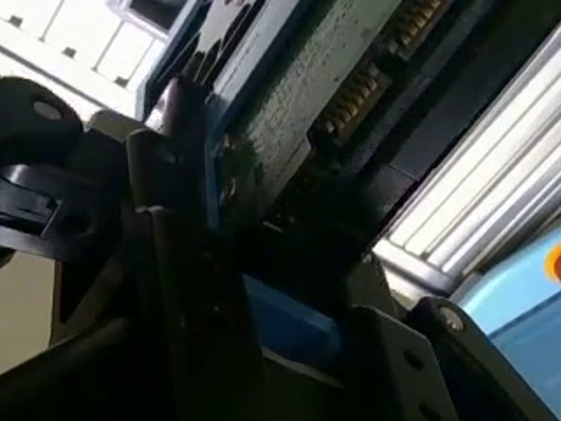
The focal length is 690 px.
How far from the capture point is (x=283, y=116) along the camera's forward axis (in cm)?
11.3

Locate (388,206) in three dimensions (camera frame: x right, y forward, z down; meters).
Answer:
(0.016, 0.108, -0.001)

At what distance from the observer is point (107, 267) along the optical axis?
95 mm

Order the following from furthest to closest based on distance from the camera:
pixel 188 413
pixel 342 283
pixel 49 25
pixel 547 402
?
pixel 547 402, pixel 49 25, pixel 342 283, pixel 188 413

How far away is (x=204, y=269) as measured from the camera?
8.8cm

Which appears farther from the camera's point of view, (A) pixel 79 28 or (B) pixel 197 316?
(A) pixel 79 28

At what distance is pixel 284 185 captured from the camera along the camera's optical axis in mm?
106

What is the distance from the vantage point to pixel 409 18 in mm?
98

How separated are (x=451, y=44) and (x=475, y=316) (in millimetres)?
480

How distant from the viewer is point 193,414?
0.067 meters

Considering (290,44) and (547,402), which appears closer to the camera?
(290,44)

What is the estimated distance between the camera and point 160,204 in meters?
0.099

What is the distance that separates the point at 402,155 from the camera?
0.105m

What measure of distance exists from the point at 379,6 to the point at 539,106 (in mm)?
445

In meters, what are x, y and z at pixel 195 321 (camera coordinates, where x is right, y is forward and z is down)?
(-0.010, 0.078, 0.013)

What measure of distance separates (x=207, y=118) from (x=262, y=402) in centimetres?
7.1

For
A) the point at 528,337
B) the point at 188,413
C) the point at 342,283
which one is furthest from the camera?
the point at 528,337

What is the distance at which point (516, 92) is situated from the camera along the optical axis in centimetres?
50.3

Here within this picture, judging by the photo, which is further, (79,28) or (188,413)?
(79,28)

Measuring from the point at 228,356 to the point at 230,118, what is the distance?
6.0cm

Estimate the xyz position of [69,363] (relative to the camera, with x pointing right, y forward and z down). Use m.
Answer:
(-0.023, 0.073, 0.017)
